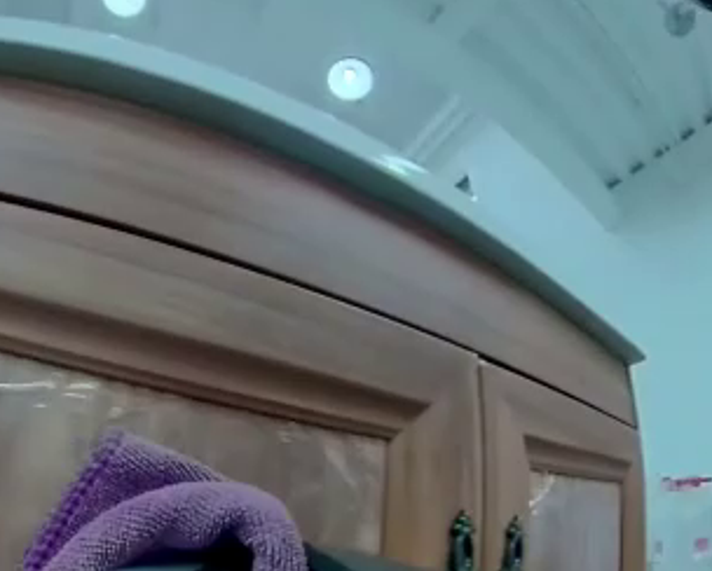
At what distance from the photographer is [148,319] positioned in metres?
0.100

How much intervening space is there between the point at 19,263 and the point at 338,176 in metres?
0.148

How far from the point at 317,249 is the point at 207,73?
0.101 metres

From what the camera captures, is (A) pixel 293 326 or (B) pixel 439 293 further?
(B) pixel 439 293

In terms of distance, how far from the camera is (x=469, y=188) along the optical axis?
16.078 feet

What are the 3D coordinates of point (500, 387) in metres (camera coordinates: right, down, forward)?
(0.080, 0.052, 0.189)

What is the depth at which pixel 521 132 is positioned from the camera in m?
2.235

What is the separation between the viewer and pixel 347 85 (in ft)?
14.152

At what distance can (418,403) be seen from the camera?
0.487 feet

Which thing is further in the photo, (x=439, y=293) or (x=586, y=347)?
(x=586, y=347)

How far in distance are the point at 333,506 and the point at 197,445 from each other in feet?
0.176

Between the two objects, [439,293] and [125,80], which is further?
[439,293]

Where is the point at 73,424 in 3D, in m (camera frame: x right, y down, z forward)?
(-0.080, 0.037, 0.075)

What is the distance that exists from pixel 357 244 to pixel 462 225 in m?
0.080

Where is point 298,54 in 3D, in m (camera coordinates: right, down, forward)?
(-0.534, -2.711, 3.955)

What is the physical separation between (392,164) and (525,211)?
3.971 metres

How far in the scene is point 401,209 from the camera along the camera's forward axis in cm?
20.5

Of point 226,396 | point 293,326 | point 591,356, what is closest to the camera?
point 226,396

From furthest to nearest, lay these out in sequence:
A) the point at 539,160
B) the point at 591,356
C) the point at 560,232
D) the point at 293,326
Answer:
the point at 560,232
the point at 539,160
the point at 591,356
the point at 293,326

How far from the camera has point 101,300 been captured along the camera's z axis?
0.094 m

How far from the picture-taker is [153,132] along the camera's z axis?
0.449ft

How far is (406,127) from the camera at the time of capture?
17.118ft

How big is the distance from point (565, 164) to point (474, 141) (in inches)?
101.76
